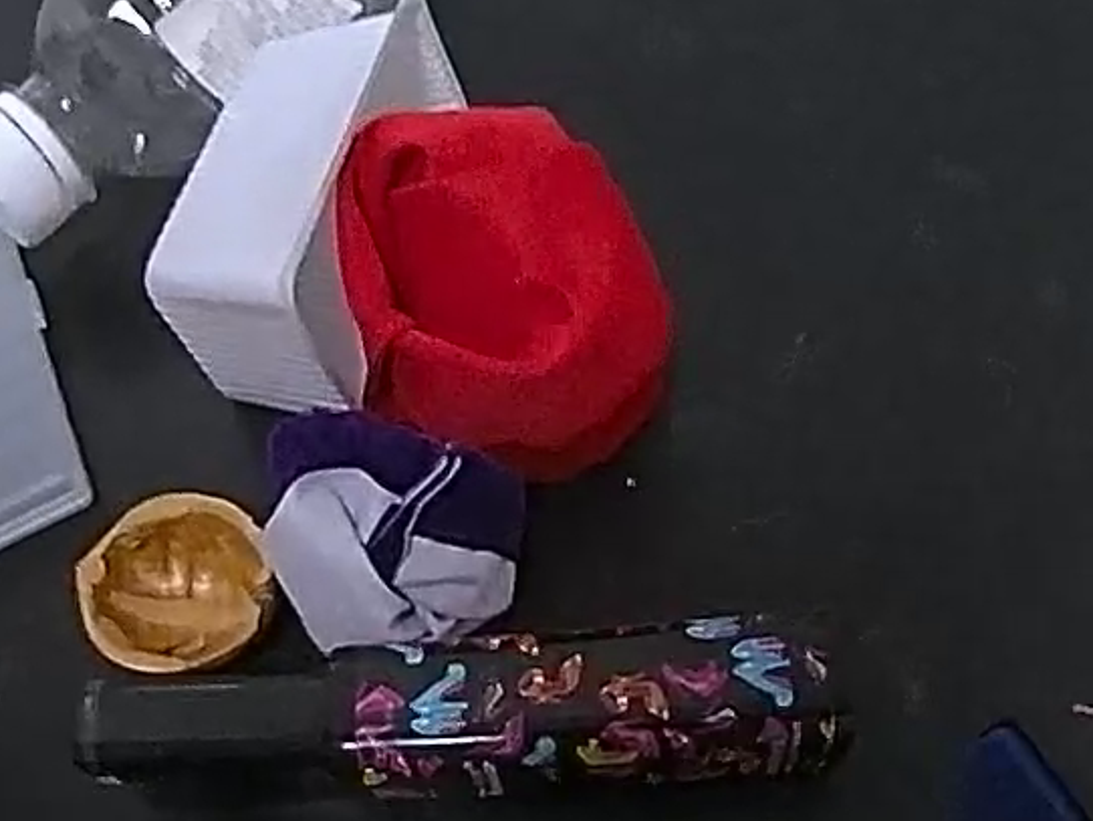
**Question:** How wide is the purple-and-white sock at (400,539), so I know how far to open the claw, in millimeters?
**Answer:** 42

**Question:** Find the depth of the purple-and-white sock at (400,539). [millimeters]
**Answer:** 192

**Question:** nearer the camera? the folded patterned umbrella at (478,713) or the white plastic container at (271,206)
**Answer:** folded patterned umbrella

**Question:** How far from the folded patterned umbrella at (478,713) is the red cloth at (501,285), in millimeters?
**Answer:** 68

